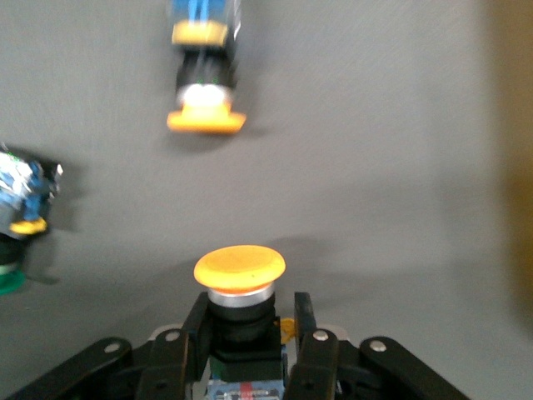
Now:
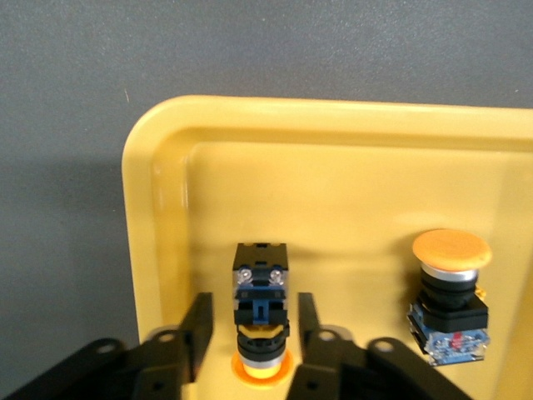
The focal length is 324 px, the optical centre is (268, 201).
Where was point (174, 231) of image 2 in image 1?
out of view
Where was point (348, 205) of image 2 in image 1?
out of view
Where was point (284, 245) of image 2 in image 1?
out of view
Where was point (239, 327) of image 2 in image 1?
out of view
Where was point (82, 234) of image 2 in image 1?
out of view
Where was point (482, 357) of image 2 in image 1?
out of view
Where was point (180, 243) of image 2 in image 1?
out of view
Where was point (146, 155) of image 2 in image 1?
out of view
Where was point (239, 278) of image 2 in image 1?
out of view
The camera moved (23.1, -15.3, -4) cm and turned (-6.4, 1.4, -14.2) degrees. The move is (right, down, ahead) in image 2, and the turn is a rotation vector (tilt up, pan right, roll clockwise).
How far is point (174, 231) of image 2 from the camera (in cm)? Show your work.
In image 1: out of view, so can't triangulate
Depth by eye: about 18.8 cm
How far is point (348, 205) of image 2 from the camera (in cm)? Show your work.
In image 1: out of view, so can't triangulate
Depth by eye: about 19.4 cm
